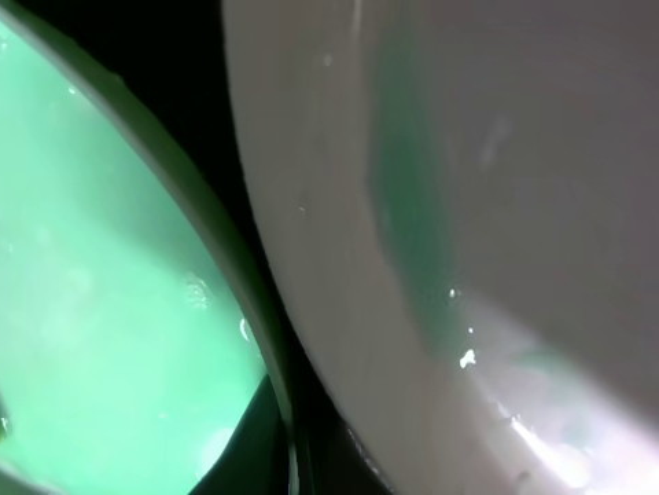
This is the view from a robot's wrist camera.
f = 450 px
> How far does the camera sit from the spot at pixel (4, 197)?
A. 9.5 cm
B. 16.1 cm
A
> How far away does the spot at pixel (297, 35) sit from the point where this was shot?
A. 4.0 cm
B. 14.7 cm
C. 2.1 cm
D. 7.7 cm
D
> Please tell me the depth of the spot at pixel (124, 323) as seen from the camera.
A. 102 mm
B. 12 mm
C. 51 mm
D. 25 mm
A
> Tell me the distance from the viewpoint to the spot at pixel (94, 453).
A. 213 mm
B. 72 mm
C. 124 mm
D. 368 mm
C
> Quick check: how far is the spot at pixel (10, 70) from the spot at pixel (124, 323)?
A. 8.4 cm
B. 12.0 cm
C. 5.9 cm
C
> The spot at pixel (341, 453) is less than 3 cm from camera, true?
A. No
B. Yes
A
